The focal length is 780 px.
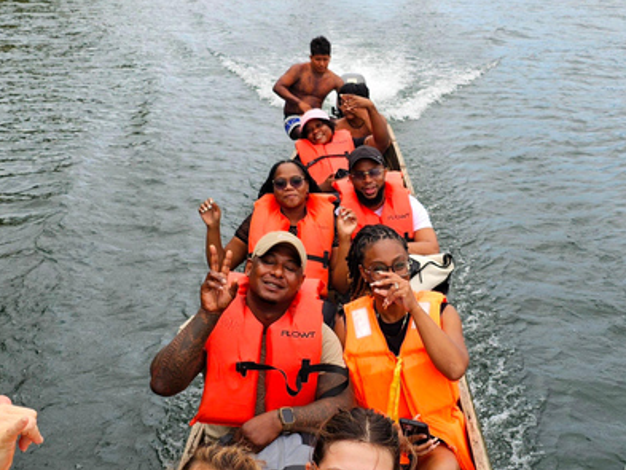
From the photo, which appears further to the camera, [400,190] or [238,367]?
[400,190]

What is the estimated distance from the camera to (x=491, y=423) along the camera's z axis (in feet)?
19.4

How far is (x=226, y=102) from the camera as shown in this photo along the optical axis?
15.5 metres

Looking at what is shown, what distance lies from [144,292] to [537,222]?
512 centimetres

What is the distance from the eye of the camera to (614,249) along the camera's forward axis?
30.2 feet

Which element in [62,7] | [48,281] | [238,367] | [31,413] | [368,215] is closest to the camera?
[31,413]

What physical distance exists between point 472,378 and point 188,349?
10.8 feet

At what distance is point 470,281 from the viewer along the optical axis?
27.2 ft

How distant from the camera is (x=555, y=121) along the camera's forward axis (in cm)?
1472

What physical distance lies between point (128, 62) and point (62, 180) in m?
8.72

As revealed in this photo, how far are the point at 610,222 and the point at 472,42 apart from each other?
14618 millimetres

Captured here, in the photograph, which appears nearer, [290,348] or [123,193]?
[290,348]

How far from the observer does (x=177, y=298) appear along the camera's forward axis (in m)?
7.55

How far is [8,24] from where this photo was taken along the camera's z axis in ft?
70.2

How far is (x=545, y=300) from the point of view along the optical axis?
312 inches

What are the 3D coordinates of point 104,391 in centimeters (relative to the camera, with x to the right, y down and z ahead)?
(-163, 122, 604)

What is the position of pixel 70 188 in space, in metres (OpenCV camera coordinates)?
(-3.12, -0.59, 10.08)

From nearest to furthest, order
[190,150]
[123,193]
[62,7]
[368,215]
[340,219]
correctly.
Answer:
[340,219], [368,215], [123,193], [190,150], [62,7]

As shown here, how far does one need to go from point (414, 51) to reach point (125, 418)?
17767 mm

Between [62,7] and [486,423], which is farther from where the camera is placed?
[62,7]

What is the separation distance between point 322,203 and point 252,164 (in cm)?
599

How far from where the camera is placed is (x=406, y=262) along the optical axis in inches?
164

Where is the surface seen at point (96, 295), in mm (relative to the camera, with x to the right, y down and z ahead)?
(-2093, 586, 7519)
